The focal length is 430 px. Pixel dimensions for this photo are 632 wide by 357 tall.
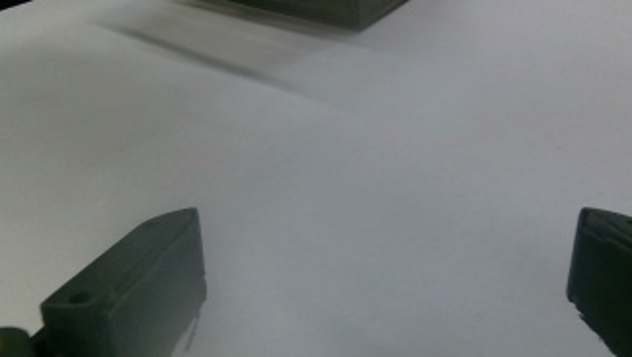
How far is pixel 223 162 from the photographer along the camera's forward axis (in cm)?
23.1

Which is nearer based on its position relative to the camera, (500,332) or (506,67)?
(500,332)

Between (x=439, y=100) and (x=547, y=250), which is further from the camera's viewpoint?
(x=439, y=100)

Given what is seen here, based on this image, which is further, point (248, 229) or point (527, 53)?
point (527, 53)

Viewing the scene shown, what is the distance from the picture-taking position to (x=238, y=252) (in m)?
0.183

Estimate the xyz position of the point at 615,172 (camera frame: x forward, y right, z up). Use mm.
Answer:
(177, 133, 3)

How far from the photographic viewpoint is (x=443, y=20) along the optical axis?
12.39 inches

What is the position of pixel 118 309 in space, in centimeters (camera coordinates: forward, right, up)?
(6.3, -2.9, -1.9)

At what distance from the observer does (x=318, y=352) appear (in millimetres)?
143

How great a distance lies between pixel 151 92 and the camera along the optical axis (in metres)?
0.304

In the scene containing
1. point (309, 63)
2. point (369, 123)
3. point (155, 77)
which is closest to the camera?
point (369, 123)

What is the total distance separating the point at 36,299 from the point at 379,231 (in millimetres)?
147

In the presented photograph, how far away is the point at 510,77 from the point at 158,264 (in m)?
0.233

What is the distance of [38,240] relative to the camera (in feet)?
0.692

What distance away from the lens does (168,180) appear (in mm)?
227

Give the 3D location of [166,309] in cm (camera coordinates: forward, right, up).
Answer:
(7.9, -2.7, -2.4)

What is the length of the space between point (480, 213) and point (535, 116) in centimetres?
7.7

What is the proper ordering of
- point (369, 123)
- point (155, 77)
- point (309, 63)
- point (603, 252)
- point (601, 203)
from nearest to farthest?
1. point (603, 252)
2. point (601, 203)
3. point (369, 123)
4. point (309, 63)
5. point (155, 77)

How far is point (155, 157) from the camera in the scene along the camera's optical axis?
0.245 m

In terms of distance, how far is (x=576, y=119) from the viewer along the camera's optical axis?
8.17 inches

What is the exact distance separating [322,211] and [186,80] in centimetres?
17.2

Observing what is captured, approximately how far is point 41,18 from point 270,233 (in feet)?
1.403

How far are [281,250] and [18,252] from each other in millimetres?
128
